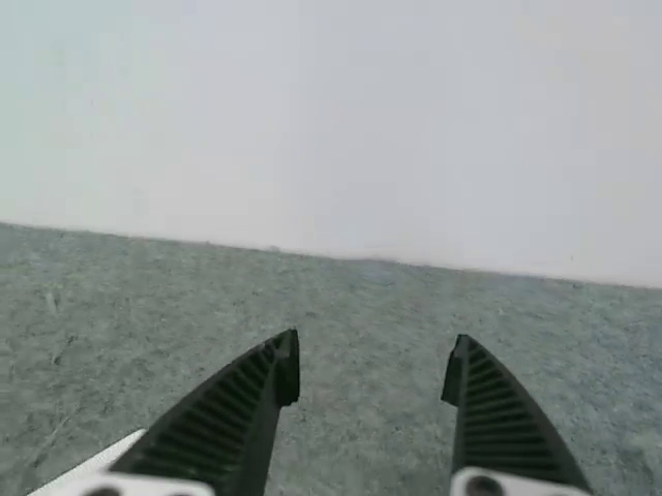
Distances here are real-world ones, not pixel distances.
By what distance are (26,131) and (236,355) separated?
292 mm

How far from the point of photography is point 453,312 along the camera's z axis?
0.45m

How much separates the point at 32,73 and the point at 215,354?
0.29 meters

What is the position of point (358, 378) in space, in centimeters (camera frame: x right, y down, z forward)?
(1.3, 10.2, 36.5)

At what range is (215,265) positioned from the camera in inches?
18.18

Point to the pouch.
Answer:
(99, 460)

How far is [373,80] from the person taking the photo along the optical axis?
413 mm

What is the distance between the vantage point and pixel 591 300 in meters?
0.49

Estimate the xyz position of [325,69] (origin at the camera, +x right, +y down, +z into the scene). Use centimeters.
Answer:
(-1.4, -15.7, 40.9)

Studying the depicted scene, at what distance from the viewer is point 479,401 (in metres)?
0.10

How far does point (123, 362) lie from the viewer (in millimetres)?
349

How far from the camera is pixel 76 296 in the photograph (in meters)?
0.40

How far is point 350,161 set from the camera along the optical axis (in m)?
0.46

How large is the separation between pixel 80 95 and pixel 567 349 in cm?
49.3

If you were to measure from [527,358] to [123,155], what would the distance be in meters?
0.42
